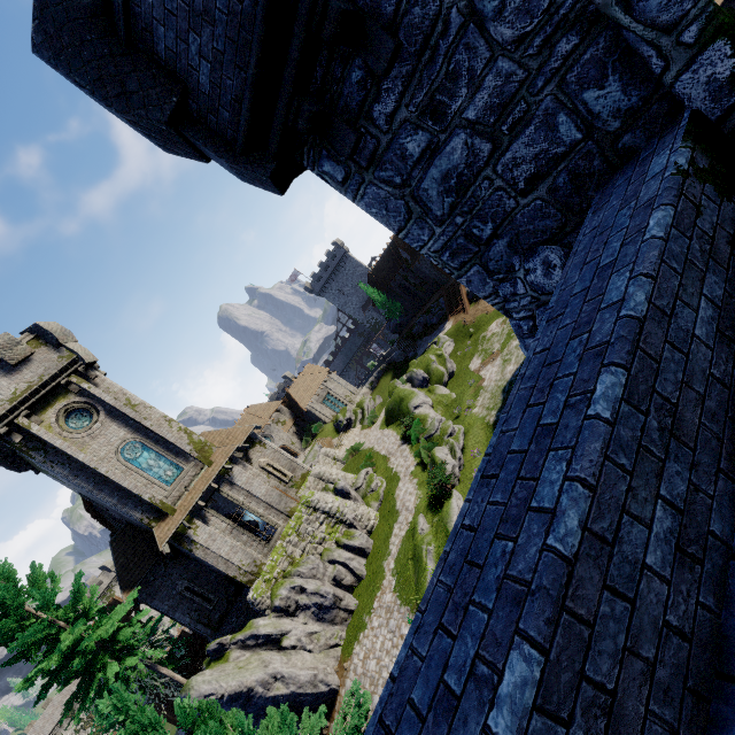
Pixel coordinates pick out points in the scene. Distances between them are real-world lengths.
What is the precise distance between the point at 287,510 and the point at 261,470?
15.8 feet

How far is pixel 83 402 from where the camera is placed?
22688 millimetres

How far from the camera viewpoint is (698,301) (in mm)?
2521

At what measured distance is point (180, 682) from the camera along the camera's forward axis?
746 inches

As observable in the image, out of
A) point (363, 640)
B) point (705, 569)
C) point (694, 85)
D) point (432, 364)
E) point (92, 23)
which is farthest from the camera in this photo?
point (432, 364)

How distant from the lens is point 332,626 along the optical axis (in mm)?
20141

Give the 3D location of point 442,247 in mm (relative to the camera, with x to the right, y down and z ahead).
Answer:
(1088, -1736, 5316)

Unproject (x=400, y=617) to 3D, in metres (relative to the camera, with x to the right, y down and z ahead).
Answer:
(1.51, 11.53, 16.97)

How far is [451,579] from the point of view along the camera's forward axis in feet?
7.45

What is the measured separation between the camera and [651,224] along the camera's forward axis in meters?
2.71

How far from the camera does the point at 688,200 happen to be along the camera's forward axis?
280cm

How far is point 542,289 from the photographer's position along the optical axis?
4.83 metres

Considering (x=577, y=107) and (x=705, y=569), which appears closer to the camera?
(x=705, y=569)

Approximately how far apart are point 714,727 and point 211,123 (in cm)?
688

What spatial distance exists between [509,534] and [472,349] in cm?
3546

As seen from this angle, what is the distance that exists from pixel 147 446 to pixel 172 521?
4975mm

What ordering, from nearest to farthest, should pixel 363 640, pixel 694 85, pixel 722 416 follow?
1. pixel 722 416
2. pixel 694 85
3. pixel 363 640

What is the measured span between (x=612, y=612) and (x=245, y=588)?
26898 millimetres

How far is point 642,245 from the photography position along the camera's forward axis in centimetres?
265

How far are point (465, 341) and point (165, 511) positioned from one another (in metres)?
29.8

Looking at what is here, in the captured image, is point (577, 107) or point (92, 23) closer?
point (577, 107)

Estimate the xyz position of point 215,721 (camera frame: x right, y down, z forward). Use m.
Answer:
(-4.85, 11.29, 11.71)
